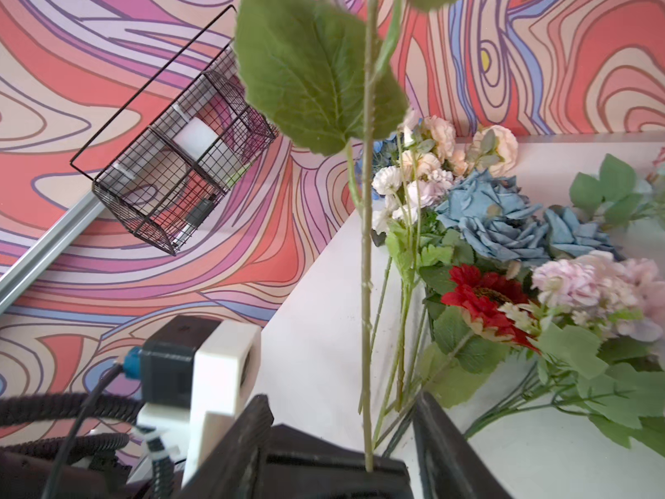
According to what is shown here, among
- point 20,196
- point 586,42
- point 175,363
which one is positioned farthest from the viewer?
point 20,196

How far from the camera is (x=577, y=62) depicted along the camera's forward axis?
0.39 m

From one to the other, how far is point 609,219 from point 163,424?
0.44 metres

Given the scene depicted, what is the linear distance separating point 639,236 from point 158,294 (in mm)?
748

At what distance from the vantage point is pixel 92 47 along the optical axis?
0.43 m

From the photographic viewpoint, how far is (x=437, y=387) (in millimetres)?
309

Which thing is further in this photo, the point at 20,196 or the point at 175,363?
the point at 20,196

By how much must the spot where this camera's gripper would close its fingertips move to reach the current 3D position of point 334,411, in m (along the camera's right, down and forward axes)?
(0.001, 0.173, 0.318)

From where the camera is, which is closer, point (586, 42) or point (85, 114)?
point (586, 42)

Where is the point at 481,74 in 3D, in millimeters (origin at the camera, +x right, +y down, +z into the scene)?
(272, -298, 498)

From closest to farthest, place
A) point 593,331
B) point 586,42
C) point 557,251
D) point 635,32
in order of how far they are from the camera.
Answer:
point 593,331
point 557,251
point 635,32
point 586,42

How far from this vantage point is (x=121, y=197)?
47.6cm

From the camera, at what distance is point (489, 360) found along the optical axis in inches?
10.81

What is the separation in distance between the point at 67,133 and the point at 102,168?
58mm

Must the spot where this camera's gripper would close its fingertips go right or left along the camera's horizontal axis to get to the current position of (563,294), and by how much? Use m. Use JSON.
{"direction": "right", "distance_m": 0.167}

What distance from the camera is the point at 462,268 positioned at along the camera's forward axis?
11.38 inches

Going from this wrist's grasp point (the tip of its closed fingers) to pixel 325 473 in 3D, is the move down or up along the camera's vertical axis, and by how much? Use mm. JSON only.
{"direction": "down", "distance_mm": 57}

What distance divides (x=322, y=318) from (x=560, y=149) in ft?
1.59

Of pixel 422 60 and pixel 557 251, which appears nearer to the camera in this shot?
pixel 557 251

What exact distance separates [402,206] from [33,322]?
625mm

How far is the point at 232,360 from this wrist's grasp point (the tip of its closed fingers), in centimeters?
5.2

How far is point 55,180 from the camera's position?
1.455 ft

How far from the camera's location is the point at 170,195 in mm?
517

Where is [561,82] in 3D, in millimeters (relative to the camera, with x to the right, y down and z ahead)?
(356, -243, 421)

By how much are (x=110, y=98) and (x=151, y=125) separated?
0.07 metres

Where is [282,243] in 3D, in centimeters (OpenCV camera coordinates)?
(-12.0, -1.4, 67.5)

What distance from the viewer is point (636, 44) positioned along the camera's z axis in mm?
339
